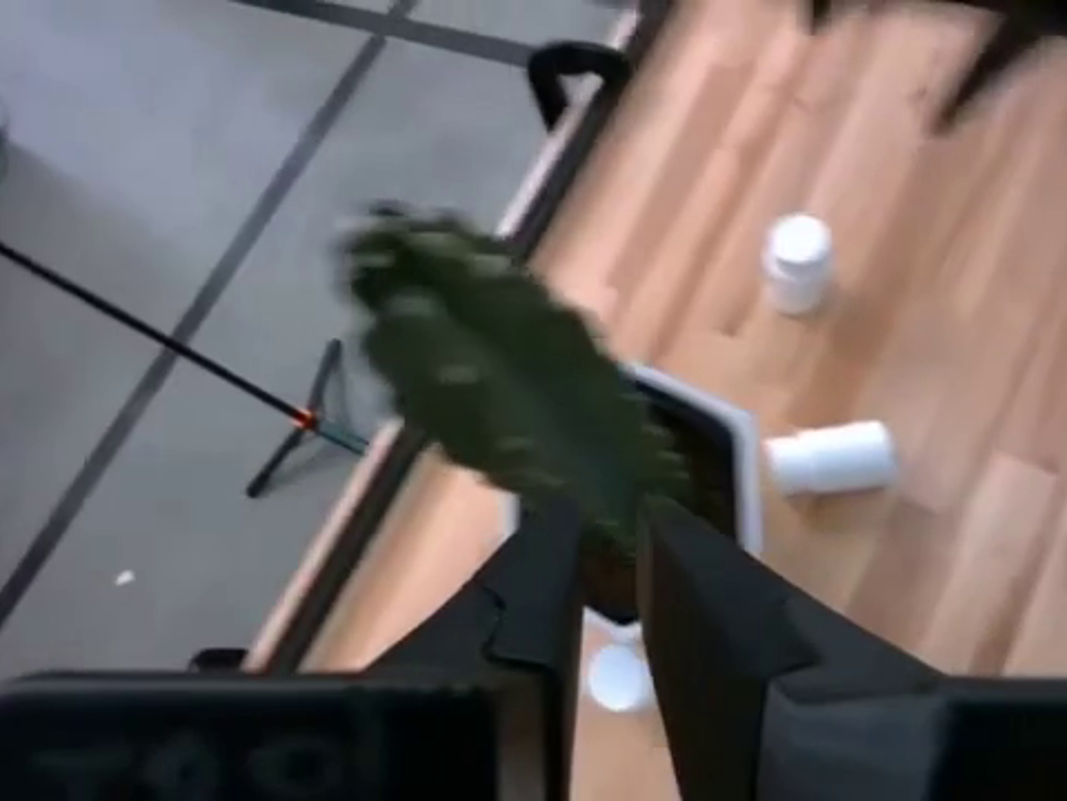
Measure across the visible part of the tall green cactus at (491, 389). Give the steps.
Physical size ≈ 6.0 cm
Edge pixels: (440, 444), (568, 308)
Size in the image = √((568 - 440)² + (444 - 308)²) = 187 px
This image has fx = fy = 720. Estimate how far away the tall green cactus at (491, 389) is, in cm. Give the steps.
Depth = focal length · physical size / size in the image = 720 · 6.0 / 187 = 23.1 cm
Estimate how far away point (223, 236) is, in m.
1.951
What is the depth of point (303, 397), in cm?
167.6
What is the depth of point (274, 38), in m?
2.196
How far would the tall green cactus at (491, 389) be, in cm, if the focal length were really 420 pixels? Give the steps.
Depth = focal length · physical size / size in the image = 420 · 6.0 / 187 = 13.5 cm
